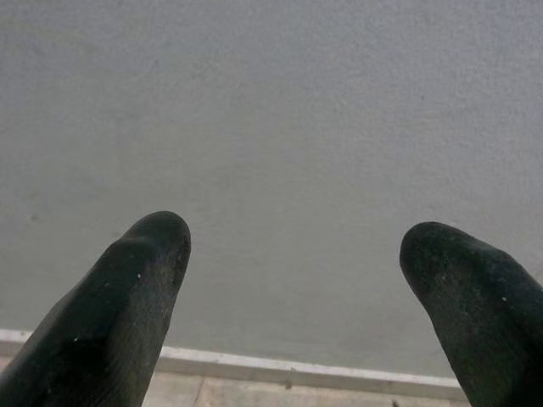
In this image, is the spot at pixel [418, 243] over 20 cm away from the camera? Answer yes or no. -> No
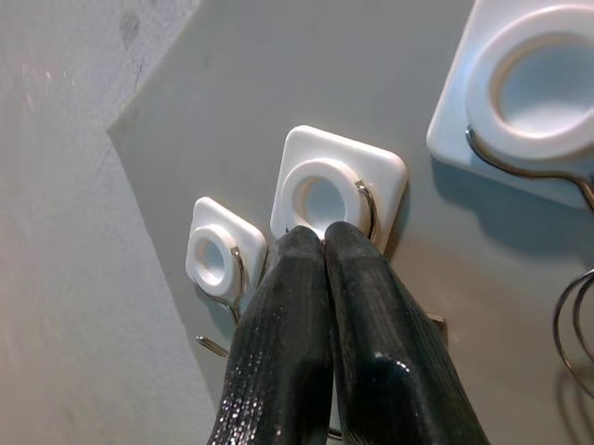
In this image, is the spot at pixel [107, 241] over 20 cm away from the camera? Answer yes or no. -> Yes
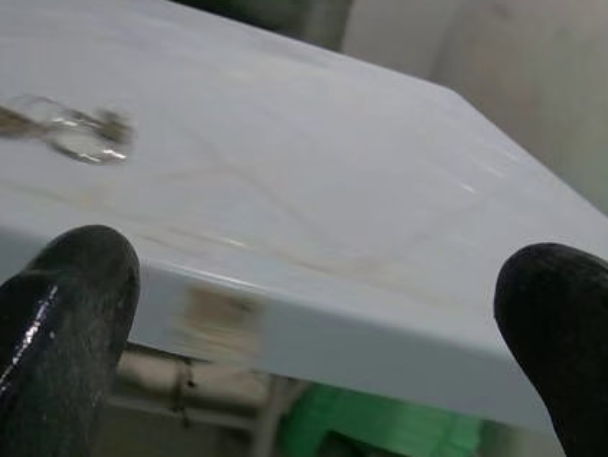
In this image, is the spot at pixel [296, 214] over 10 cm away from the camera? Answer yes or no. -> Yes
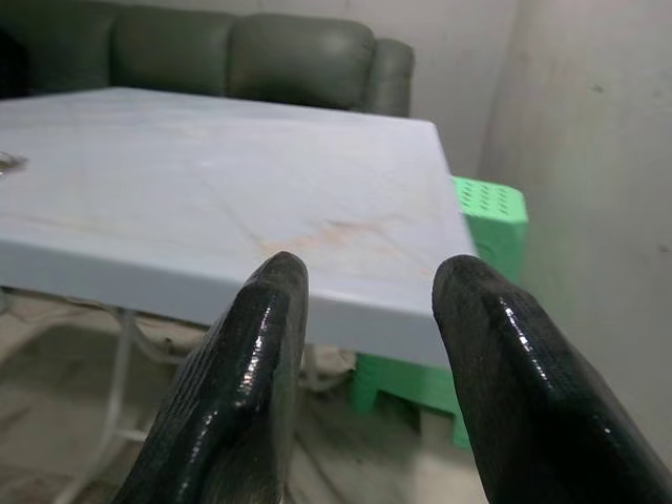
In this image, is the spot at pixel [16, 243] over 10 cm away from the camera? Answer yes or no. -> Yes
